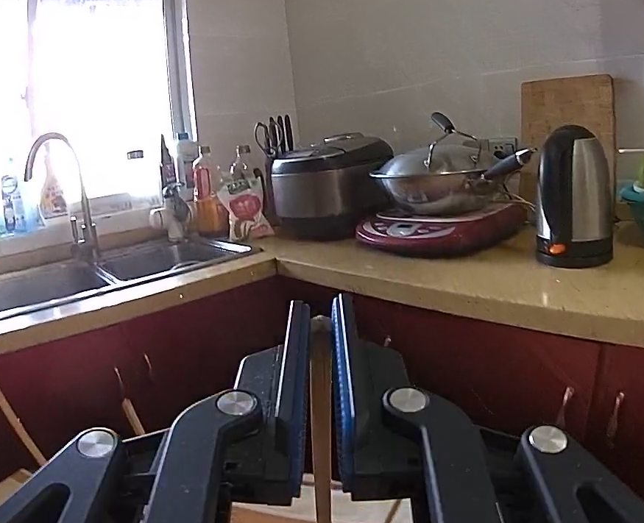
Can you tell me which is farther away, the induction hob at [430, 232] or the steel double sink at [38, 287]? -> The steel double sink.
From where this photo was taken, how far away is the point at [190, 377]? In centimeters, please. -> 92.2 centimetres.
How much extra depth does the point at [450, 114] have over the point at [534, 323]? In centimeters, please. -> 65.8 centimetres.
